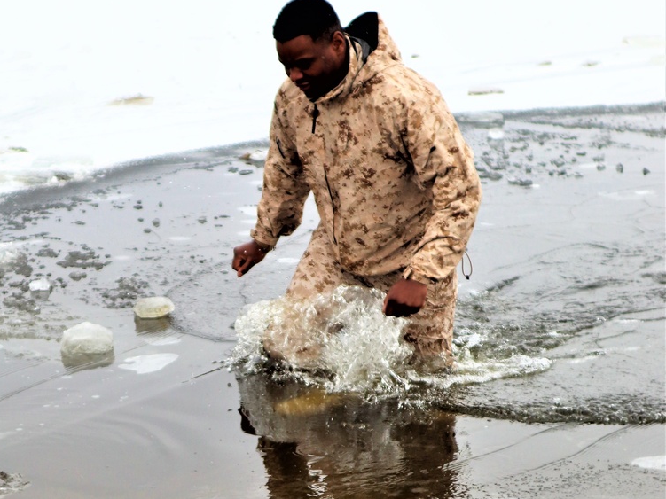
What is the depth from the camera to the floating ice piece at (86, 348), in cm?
469.1
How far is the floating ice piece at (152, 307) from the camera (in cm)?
516.8
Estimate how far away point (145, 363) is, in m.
4.67
